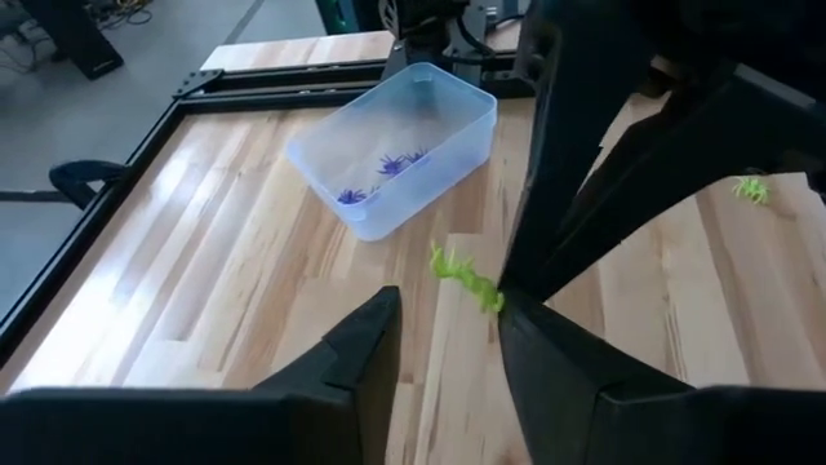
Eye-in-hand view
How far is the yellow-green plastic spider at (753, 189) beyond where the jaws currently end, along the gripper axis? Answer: Around 26.6 centimetres.
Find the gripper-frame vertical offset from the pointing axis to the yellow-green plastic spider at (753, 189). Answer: Down 3.1 centimetres.
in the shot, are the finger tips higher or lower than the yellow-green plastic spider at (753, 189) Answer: Lower.
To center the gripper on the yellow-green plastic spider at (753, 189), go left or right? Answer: Right.
